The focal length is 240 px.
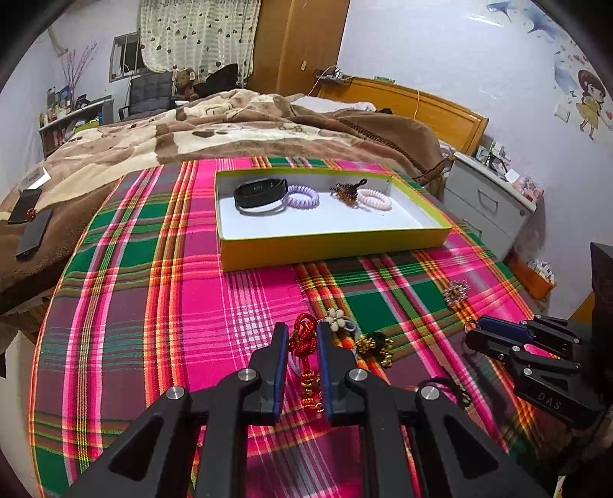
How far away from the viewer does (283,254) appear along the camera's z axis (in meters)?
0.20

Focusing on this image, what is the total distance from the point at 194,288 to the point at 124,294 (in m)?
0.06

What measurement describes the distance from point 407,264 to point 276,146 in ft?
1.91

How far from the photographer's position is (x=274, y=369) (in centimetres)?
8.3

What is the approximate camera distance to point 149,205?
0.25m

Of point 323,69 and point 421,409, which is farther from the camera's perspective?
point 323,69

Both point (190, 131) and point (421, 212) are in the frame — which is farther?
point (190, 131)

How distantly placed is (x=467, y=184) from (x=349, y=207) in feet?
2.53

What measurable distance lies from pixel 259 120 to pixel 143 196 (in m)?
0.88

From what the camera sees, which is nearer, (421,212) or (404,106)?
(421,212)

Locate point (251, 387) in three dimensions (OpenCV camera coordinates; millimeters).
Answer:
(-18, 41, 72)

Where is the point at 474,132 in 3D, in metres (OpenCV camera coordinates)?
(0.912, -0.722, 0.849)

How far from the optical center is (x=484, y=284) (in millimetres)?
244

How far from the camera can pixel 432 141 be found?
0.76 metres

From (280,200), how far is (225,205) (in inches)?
2.73

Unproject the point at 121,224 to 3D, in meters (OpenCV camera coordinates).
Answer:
(-0.214, -0.051, 0.212)

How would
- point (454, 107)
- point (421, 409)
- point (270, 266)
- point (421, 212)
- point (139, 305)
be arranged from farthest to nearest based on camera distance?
point (454, 107)
point (421, 212)
point (270, 266)
point (139, 305)
point (421, 409)

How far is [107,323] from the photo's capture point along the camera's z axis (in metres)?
0.13

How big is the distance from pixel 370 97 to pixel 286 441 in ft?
6.19

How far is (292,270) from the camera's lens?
205 mm

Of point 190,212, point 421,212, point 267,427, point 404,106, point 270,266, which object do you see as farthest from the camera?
point 404,106

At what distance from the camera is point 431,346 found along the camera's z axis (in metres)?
0.17

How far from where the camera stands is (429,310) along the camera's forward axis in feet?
0.64
